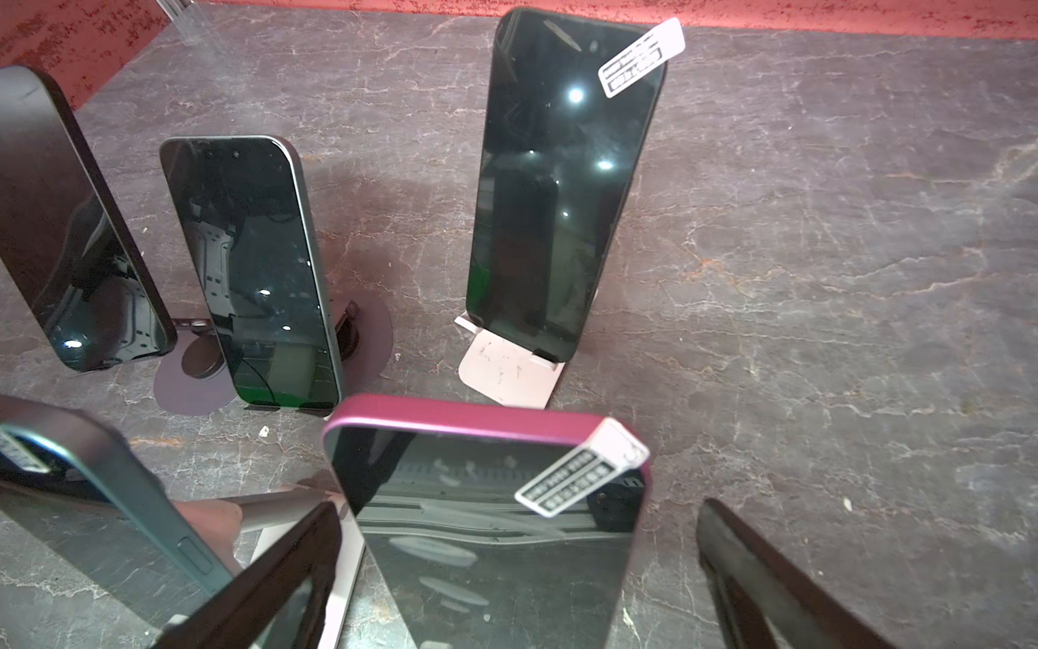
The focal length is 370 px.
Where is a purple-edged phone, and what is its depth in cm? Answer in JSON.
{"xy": [495, 498], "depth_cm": 8.0}
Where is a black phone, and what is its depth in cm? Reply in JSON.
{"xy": [564, 138], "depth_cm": 15.6}
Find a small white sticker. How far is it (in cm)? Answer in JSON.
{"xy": [661, 44], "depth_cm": 12.7}
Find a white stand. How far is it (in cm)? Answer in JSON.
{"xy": [503, 370], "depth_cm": 25.4}
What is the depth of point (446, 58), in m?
0.429
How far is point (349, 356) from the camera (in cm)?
27.7
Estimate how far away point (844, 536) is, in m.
0.201
